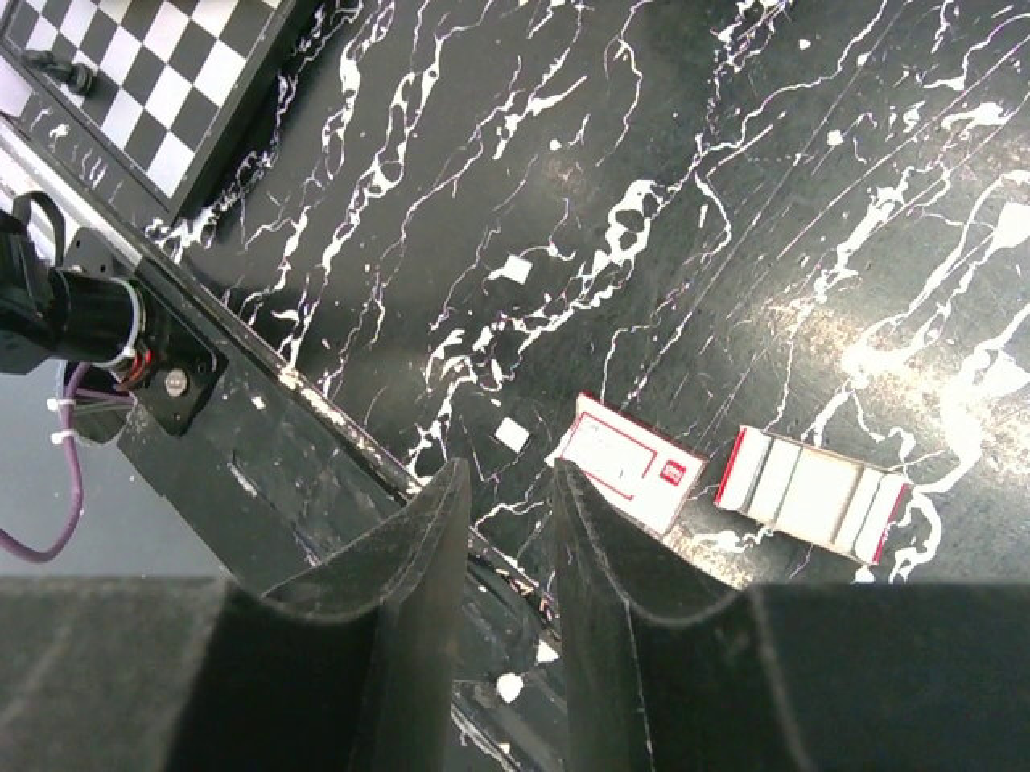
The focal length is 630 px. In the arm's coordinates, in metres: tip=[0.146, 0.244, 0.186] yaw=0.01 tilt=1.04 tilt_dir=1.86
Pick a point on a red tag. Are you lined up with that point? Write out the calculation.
Red tag: pixel (673, 473)
Spot straight below the gripper: (657, 469)
Gap right in the picture ≈ 0.008 m
Gap up in the picture ≈ -0.001 m
Picture right, in the arm's axes = (cos(yaw), sin(yaw)) = (cos(0.01), sin(0.01)) = (1.000, 0.010)
Picture up, in the arm's axes = (-sin(yaw), cos(yaw)) = (-0.010, 1.000)
Move = gap right * picture right + gap up * picture up = 0.008 * (1.000, 0.010) + (-0.001) * (-0.010, 1.000) = (0.008, -0.001) m
Target = tip + move = (0.146, 0.244) + (0.008, -0.001) = (0.154, 0.243) m
Distance to move = sqrt(0.008^2 + (-0.001)^2) = 0.008 m
Lined up (within 0.02 m)? 0.008 < 0.02, so yes
